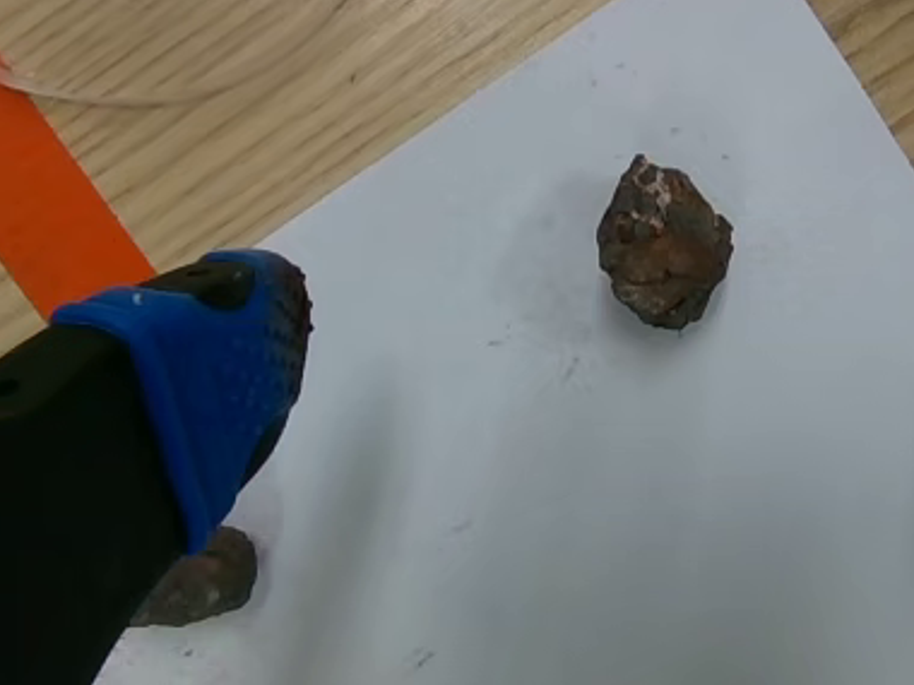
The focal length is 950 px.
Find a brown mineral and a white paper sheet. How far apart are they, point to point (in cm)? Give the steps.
Brown mineral: pixel (665, 246), depth ≈ 14.2 cm
White paper sheet: pixel (770, 582), depth ≈ 16.6 cm
Difference in the image plane ≈ 6.1 cm
Depth difference = 16.6 - 14.2 = 2.4 cm
Straight-line distance = √(difference in the image plane² + depth difference²) = √(6.1² + 2.4²) = 6.6 cm
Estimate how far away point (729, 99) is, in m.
0.162
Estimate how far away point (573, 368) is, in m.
0.163
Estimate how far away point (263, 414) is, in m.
0.102
